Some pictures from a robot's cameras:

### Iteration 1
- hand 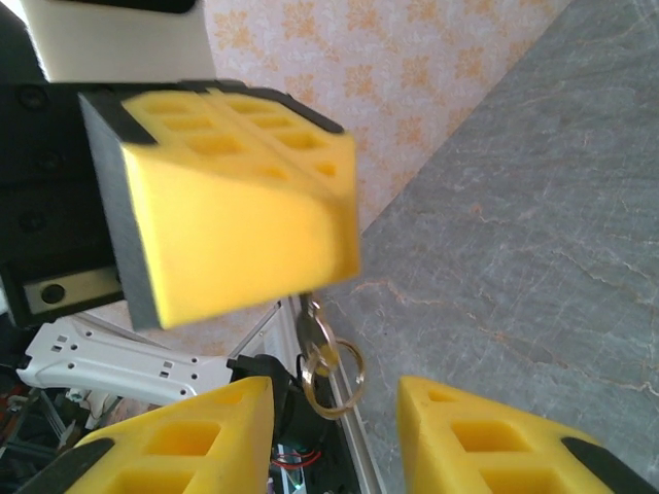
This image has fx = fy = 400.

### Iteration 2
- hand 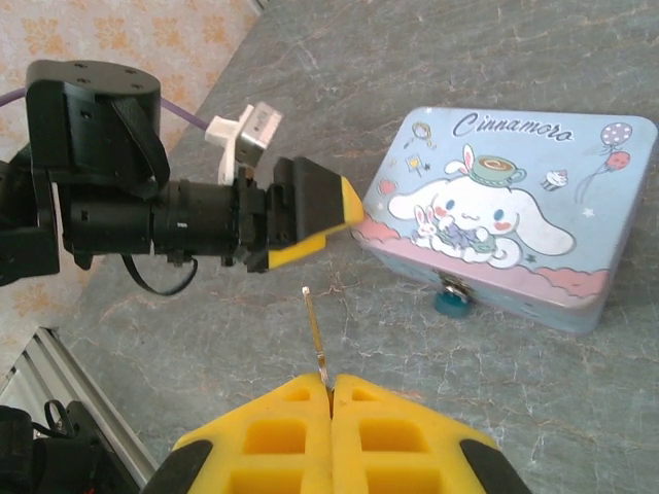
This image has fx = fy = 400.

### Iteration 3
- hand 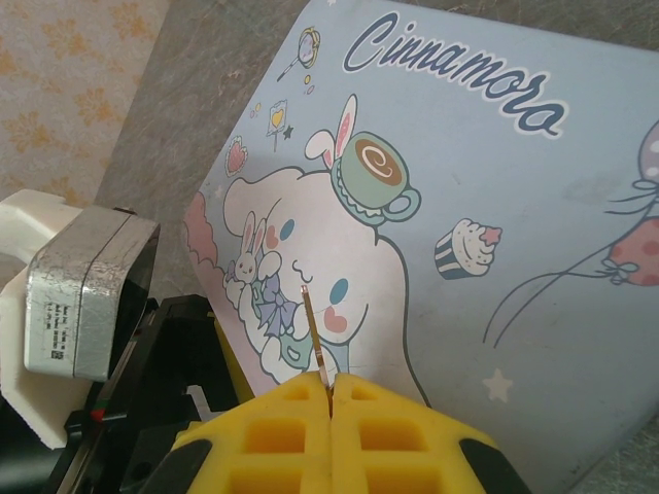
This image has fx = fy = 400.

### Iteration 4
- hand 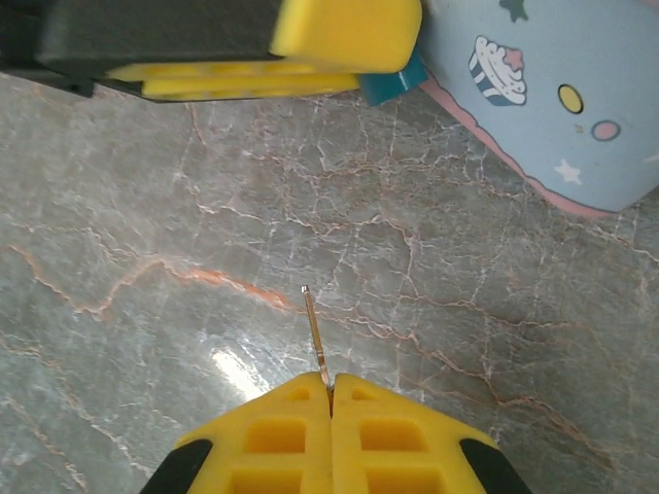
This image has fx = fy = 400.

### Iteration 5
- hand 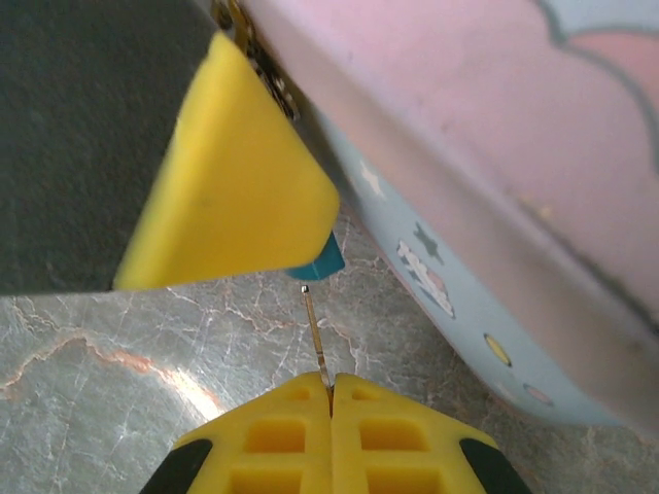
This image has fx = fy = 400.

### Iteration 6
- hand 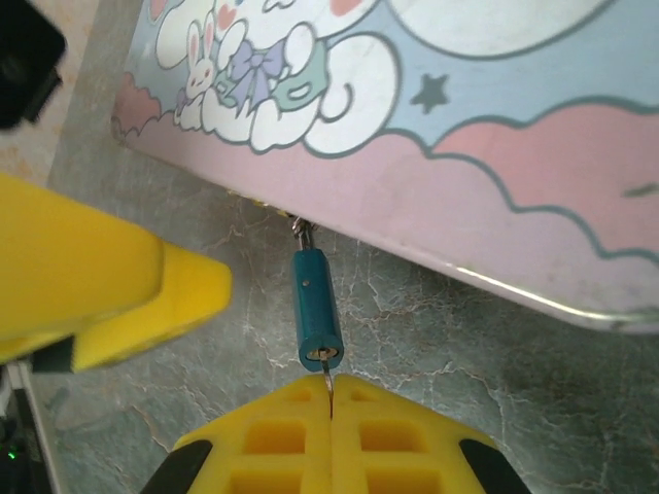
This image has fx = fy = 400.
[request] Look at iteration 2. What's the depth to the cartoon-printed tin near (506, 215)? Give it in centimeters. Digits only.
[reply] 25.8
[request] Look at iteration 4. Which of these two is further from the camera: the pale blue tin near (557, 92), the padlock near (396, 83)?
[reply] padlock
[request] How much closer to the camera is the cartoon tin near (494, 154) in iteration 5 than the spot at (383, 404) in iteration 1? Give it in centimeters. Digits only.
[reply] 42.1
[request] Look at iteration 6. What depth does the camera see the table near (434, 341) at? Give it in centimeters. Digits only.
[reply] 12.9
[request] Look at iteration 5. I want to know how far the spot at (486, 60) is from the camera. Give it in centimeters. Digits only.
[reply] 3.9
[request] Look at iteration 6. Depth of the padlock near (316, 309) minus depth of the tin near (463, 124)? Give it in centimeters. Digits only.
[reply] 4.5
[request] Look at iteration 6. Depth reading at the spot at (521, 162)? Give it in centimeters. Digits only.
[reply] 4.6
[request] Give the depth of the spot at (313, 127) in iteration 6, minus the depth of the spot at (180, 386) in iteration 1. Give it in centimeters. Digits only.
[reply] -34.2
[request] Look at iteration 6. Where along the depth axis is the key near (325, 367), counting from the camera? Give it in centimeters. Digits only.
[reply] 9.4
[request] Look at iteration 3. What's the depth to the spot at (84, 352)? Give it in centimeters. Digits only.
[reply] 11.1
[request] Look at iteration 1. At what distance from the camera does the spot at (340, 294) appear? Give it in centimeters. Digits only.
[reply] 64.6
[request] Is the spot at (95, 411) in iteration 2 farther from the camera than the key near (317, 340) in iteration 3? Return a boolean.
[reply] true
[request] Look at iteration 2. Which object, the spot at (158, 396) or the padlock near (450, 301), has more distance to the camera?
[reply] spot at (158, 396)
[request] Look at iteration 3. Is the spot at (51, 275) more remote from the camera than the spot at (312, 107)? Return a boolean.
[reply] false
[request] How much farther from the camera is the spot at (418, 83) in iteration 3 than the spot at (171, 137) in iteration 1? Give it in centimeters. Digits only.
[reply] 4.0
